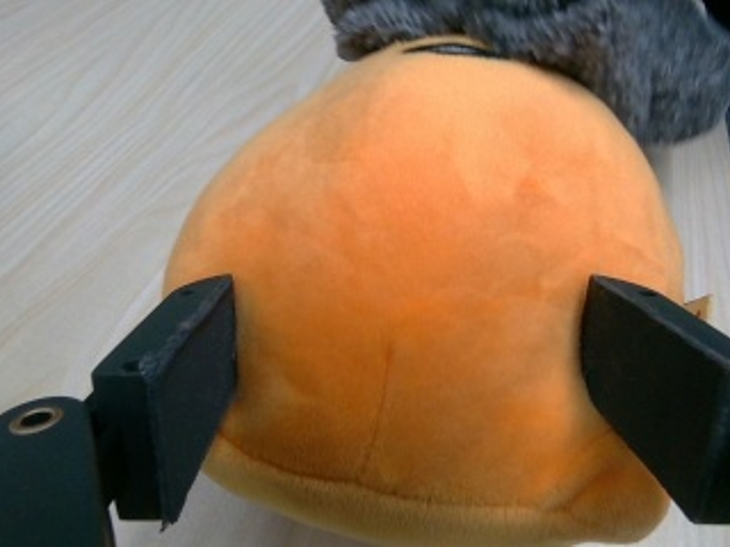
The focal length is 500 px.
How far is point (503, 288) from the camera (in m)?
0.086
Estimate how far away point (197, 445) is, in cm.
7.7
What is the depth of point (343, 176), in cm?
8.7
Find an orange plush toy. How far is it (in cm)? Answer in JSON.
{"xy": [414, 219], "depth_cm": 8.5}
